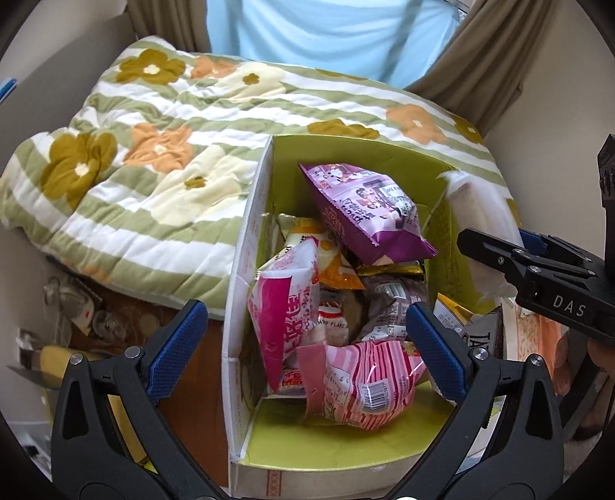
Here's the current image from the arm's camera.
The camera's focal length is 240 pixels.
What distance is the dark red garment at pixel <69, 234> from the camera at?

Not in view.

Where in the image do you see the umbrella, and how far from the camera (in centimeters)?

Can't see any umbrella.

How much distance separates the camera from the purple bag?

20.3cm.

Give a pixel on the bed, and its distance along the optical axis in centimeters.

<153, 162>, 56.7cm

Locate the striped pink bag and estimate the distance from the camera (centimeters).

<361, 380>, 15.8cm

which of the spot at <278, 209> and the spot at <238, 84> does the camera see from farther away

The spot at <238, 84>.

